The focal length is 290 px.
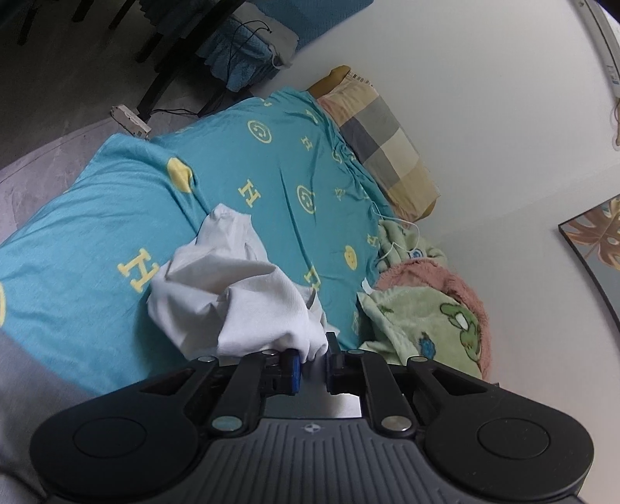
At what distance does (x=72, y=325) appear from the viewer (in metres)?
0.215

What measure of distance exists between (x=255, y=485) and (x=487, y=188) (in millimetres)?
1699

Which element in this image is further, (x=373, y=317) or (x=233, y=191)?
(x=373, y=317)

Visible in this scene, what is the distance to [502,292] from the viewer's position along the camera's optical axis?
1.089 meters

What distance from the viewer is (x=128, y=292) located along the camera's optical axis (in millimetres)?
282

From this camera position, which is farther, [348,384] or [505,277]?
[505,277]

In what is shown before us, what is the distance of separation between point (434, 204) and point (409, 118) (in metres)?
0.467

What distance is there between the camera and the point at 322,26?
101.6 centimetres

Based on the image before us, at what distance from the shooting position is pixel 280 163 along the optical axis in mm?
646

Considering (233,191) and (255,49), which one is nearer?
(233,191)

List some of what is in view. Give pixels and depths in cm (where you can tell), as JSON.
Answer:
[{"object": "teal bed sheet", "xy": [271, 174], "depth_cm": 59.8}, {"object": "crumpled white garment", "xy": [236, 294]}, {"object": "checked pillow", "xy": [383, 131], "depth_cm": 110.3}]

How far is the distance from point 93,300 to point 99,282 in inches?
0.85

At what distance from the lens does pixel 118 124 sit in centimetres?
73.0

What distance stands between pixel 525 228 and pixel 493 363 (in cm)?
80.0

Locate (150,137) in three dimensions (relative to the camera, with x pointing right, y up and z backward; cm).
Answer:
(-57.9, 47.0, -83.6)

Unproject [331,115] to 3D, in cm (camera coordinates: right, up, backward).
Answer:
(7.3, 59.6, -100.7)

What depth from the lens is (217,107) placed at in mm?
1114

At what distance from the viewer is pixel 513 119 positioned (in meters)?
1.070
